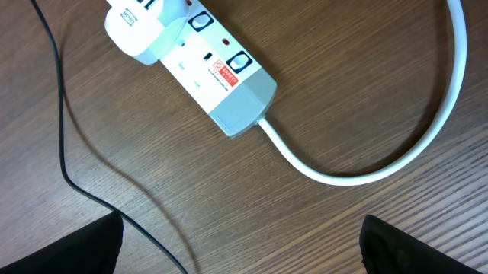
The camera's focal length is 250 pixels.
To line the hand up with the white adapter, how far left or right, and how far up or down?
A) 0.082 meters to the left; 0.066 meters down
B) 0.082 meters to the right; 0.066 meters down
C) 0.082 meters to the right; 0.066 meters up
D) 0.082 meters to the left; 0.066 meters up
D)
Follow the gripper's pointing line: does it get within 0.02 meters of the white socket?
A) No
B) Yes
A)
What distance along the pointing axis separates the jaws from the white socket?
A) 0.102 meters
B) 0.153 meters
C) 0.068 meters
B)
